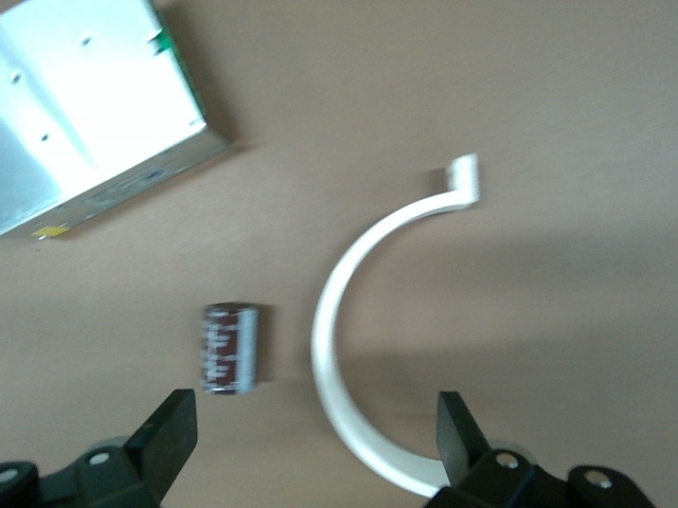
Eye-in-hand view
need to line the fingers up with the silver metal plate located at (86, 118), which way, left or right? Answer in a sentence.
The answer is left.

need to line the fingers up with the capacitor located at (230, 347), which way, left or right? Answer in a sentence.
The answer is left.

What's the lateral misalignment of the white curved bracket located at (326, 350) relative to the jaws? Answer in a sentence.
It's 0.002 meters to the right.

Before grasping, in my camera's picture, do I need to go up or down to point straight at the silver metal plate located at (86, 118)? Tell me briefly.
Up, toward the silver metal plate located at (86, 118).

